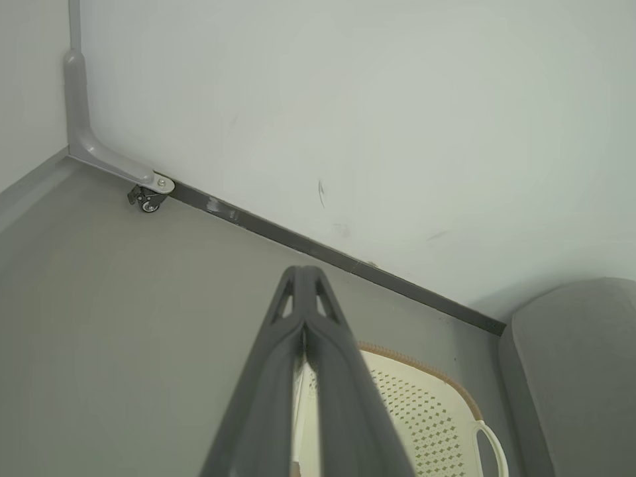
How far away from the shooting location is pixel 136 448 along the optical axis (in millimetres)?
399

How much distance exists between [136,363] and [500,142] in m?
0.657

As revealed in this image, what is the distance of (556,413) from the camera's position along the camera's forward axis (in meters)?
0.549

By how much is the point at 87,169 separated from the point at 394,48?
636 mm

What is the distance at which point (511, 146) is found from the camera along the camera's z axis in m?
0.523

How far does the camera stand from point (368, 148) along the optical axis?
1.858 ft

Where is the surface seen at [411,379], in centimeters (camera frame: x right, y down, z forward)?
(14.4, 21.8, 50.4)

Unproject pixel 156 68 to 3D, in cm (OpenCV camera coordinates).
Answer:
(-27.2, -28.7, 52.1)

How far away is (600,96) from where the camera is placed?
1.484ft

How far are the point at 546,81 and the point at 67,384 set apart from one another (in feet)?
2.570

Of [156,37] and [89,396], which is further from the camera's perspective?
[156,37]

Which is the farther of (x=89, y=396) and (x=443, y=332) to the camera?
(x=443, y=332)

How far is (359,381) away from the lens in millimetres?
66

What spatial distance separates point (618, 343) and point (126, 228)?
87.1 centimetres

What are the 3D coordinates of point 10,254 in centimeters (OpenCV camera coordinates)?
(-48.6, 2.6, 48.1)

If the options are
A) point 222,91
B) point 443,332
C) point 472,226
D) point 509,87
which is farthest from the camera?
point 443,332

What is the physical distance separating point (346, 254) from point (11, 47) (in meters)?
0.654

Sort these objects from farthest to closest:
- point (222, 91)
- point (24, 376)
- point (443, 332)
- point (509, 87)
1. point (443, 332)
2. point (222, 91)
3. point (509, 87)
4. point (24, 376)

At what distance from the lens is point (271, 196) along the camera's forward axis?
2.195ft

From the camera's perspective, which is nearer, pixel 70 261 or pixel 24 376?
pixel 24 376

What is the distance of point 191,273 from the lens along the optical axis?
59.7 centimetres

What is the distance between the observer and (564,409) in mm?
540

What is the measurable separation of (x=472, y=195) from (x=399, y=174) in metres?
0.138
